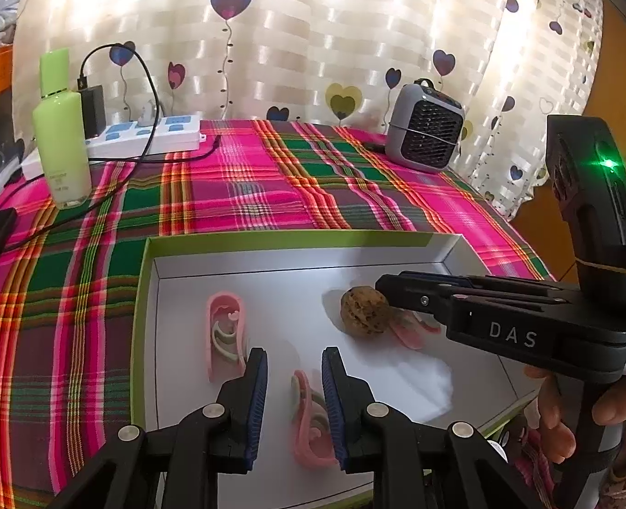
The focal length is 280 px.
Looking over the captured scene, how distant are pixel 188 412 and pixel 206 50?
0.469 m

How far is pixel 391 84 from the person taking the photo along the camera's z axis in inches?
18.61

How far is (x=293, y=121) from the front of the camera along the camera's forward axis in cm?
47.2

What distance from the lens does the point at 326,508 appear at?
0.070 m

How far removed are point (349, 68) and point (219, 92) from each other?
240mm

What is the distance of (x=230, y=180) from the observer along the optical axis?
267 millimetres

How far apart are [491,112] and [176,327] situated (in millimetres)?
790

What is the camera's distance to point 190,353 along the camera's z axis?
0.133m

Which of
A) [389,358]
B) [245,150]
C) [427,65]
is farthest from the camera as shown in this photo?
[427,65]

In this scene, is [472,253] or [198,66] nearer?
[472,253]

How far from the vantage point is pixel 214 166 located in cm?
27.5

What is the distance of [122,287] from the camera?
15.0cm

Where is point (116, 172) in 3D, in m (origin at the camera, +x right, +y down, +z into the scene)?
(-0.212, -0.097, 0.245)

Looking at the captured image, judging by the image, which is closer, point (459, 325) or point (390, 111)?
point (459, 325)

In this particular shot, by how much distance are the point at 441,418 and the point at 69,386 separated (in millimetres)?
216

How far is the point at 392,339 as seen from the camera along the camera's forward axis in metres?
0.171

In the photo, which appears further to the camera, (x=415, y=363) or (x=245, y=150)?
(x=245, y=150)

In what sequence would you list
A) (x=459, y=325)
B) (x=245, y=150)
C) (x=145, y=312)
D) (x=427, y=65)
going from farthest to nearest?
(x=427, y=65) > (x=245, y=150) > (x=145, y=312) > (x=459, y=325)

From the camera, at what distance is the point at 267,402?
125mm

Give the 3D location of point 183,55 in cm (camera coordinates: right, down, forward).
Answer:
(-19.2, -32.1, 32.8)

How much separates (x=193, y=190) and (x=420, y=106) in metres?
0.316

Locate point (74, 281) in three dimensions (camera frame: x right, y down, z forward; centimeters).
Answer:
(-16.3, 1.4, 14.2)

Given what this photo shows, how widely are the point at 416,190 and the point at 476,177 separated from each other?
0.642 metres
